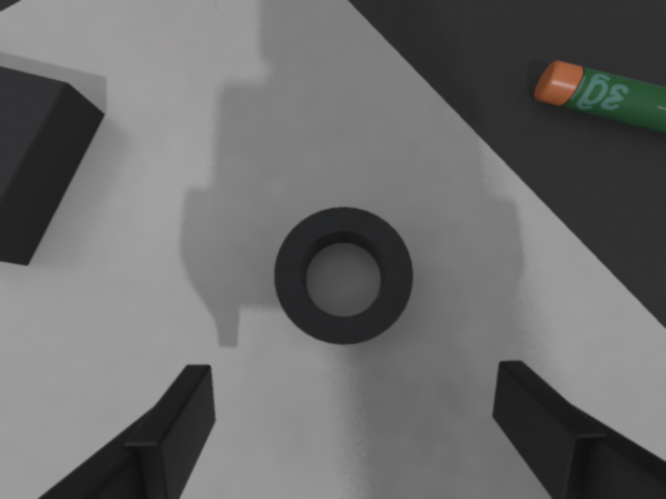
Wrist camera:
> Are the camera and pixel (253, 232) separated by more than 0.076 m? Return a boolean.
True
> Are the camera and pixel (141, 48) separated by more than 0.07 m? Return a boolean.
True
> Are the camera and pixel (350, 254) separated by more than 0.32 m? Return a boolean.
False
